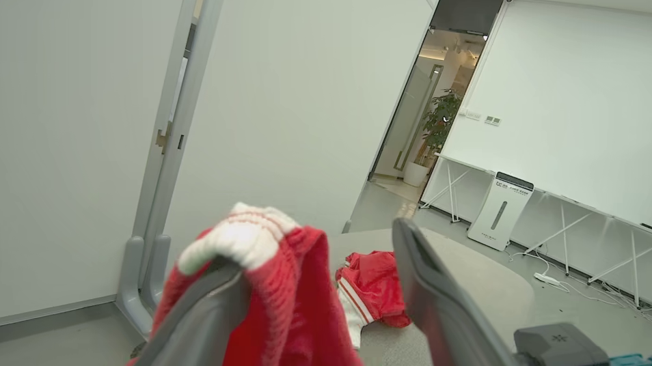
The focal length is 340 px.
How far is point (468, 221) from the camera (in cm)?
389.7
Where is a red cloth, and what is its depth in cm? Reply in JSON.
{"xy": [369, 272], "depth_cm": 54.0}
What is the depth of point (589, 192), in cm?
310.6
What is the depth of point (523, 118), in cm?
349.8
